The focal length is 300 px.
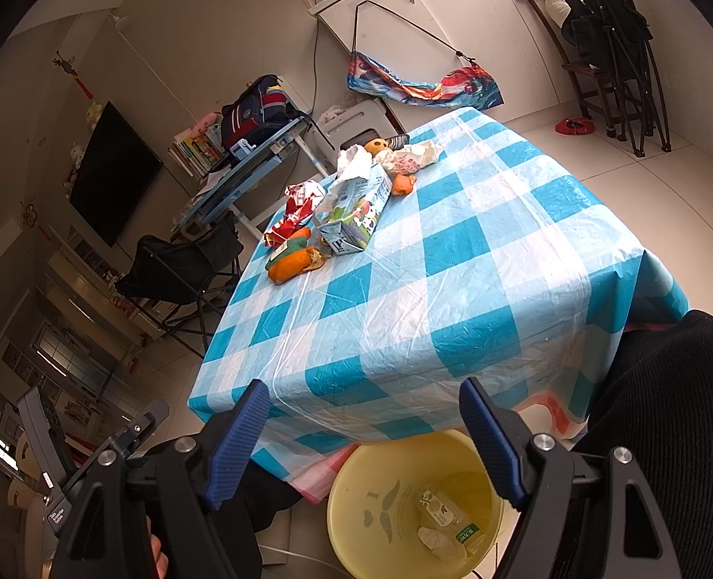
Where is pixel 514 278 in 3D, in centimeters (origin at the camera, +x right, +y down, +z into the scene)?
(10.1, -0.8, 17.4)

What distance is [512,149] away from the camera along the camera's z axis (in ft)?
0.930

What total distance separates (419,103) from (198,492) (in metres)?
1.362

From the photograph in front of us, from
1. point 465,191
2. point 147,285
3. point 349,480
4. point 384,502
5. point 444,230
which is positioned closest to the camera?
point 444,230

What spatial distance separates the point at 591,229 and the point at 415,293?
0.466ft

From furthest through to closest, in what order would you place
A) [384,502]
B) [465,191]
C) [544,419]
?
[544,419], [384,502], [465,191]

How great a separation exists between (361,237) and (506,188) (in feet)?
0.521

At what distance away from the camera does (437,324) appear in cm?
19.0

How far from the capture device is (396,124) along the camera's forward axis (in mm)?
1266

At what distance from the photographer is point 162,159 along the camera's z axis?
5.144ft

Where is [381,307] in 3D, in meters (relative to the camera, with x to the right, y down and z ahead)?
(0.020, 0.014, 0.238)

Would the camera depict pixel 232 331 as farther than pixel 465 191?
Yes

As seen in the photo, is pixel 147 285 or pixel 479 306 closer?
pixel 479 306

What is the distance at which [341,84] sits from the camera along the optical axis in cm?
127.4

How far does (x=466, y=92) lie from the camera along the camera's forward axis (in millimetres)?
997

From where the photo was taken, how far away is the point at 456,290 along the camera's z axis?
0.199 metres

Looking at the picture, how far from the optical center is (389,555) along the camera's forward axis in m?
0.290

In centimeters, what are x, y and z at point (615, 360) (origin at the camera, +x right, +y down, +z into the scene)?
(20.2, 5.2, 16.2)

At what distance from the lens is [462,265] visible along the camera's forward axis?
8.44 inches

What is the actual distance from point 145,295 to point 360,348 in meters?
1.387

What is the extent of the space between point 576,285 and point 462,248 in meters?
0.100

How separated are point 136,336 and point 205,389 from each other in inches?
151.34
